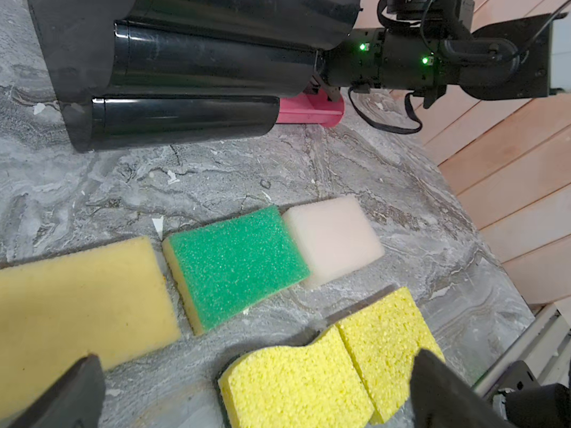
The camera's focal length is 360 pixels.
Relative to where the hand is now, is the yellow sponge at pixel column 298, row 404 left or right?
Right.
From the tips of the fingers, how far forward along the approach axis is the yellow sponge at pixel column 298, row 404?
~88 mm.
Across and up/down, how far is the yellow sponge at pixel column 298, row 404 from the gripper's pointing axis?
Right by 30 mm, down by 162 mm.
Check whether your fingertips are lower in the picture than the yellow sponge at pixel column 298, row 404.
No.
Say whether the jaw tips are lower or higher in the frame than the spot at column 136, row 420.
Higher.
